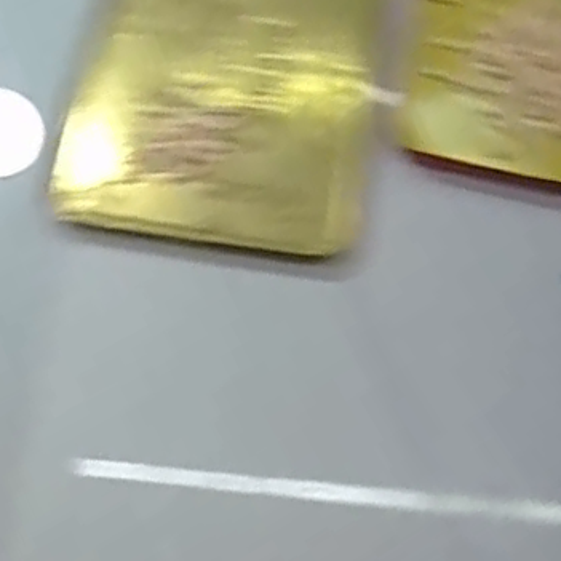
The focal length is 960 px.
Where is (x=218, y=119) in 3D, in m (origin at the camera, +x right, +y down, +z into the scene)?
(-0.043, -0.111, 0.649)

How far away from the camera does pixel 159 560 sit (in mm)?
574

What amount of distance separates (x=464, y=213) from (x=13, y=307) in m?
0.294

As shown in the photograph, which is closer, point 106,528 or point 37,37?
point 106,528

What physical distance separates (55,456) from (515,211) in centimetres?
32.4

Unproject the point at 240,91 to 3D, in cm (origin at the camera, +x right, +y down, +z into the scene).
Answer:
(-2.8, -13.1, 65.9)

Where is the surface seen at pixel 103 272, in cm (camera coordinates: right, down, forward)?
(-11.2, -0.5, 60.1)

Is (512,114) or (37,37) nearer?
(512,114)

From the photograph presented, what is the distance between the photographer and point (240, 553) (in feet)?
1.874

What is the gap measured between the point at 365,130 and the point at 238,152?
8.5 cm

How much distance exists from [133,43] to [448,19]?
0.225 m

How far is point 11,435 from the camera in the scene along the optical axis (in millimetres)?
581

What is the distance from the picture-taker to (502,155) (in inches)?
24.74

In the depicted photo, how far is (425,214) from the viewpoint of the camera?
0.631 metres

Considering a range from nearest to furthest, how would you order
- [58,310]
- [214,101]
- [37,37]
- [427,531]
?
1. [427,531]
2. [58,310]
3. [214,101]
4. [37,37]

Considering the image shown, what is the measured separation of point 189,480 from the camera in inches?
22.77

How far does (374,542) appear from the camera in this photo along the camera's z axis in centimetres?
55.1

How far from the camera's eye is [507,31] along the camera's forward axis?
0.695 metres

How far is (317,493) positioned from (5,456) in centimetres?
18.6

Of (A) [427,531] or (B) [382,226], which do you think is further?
(B) [382,226]

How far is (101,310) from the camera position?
1.960 ft

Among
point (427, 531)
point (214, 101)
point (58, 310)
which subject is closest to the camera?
point (427, 531)

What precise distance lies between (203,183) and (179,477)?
0.188m
